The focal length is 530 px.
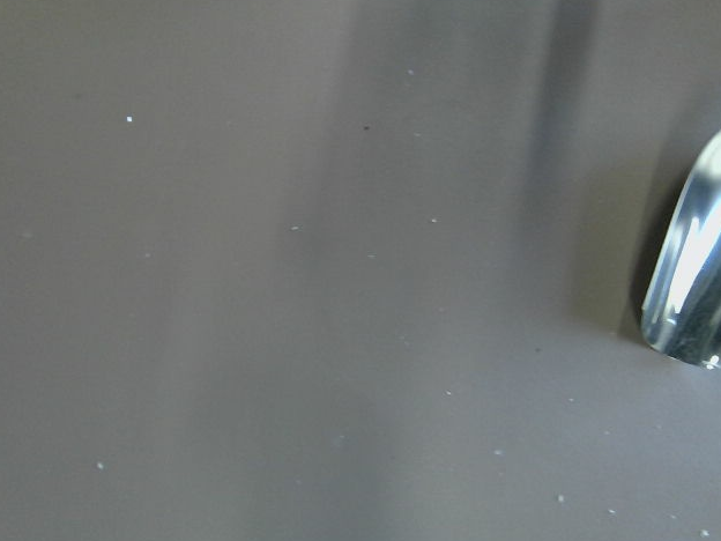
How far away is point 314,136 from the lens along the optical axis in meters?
0.33

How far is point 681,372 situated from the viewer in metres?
0.31

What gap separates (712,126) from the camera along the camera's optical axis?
31.9cm

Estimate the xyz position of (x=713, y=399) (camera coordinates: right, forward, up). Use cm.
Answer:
(20.3, 30.7, -7.4)

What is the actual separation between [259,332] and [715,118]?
11.96 inches

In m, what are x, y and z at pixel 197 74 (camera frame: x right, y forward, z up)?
(-0.105, 0.340, 0.126)

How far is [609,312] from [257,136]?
9.39 inches

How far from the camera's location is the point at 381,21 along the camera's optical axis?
1.103 ft

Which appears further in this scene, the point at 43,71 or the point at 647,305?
the point at 43,71

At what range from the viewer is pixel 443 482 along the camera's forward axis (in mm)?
312

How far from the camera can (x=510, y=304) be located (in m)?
0.32

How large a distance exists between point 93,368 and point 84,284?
0.171ft

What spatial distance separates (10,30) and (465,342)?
0.36m

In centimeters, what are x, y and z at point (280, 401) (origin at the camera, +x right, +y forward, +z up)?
(-4.8, 32.0, -7.9)

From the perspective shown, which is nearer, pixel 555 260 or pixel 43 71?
pixel 555 260

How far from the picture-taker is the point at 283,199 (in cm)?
33.0

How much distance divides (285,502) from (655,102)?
327 millimetres

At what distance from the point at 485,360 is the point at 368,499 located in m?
0.11

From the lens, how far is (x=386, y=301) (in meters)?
0.32

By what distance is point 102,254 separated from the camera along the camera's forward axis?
33.4 cm
